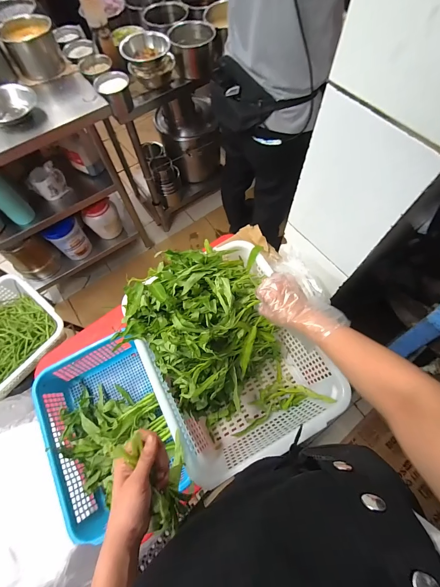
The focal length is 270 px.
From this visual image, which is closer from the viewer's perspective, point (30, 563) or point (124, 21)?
point (30, 563)

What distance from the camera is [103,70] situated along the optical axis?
37.62 inches

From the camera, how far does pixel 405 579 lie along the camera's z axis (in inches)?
5.77

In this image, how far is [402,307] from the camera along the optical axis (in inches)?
26.06

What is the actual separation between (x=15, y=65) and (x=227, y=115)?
2.472ft

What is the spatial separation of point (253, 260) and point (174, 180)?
1.03 meters

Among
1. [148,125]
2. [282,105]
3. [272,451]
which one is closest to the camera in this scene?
[272,451]

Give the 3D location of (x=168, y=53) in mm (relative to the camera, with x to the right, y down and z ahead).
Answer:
(-189, -883, 993)

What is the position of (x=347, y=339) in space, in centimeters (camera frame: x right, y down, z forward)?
(18.8, 6.7, 39.7)

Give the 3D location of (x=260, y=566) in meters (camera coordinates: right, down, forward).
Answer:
(0.024, 0.162, 0.160)

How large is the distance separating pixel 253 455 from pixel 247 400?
0.14m

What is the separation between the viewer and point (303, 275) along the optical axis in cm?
65.4

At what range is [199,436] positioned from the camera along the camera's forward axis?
0.56 meters

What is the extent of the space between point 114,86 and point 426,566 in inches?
49.44

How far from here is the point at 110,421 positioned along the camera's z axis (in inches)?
22.83

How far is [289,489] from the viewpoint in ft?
0.71

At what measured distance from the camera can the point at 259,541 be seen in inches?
6.88

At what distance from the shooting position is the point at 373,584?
5.90 inches

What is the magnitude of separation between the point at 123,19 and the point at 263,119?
2.653ft

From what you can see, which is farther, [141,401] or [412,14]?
[141,401]

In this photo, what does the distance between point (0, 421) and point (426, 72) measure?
111.8cm

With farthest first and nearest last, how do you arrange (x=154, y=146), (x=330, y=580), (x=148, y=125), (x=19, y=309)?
(x=148, y=125) → (x=154, y=146) → (x=19, y=309) → (x=330, y=580)

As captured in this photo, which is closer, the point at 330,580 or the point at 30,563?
the point at 330,580
